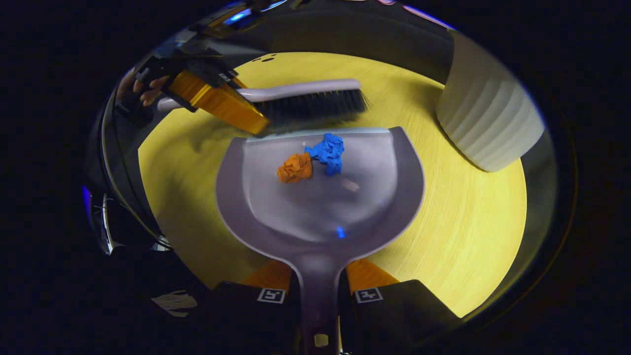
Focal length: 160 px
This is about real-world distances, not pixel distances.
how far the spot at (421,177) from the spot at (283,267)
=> about 152mm
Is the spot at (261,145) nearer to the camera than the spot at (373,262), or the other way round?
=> the spot at (373,262)
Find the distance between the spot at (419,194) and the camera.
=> about 123mm
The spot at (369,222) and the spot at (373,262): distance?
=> about 58mm
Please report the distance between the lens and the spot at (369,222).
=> about 154mm
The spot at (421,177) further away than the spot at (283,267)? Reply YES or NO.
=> YES
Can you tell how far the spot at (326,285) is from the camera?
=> about 88mm
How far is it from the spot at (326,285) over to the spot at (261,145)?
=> about 186mm
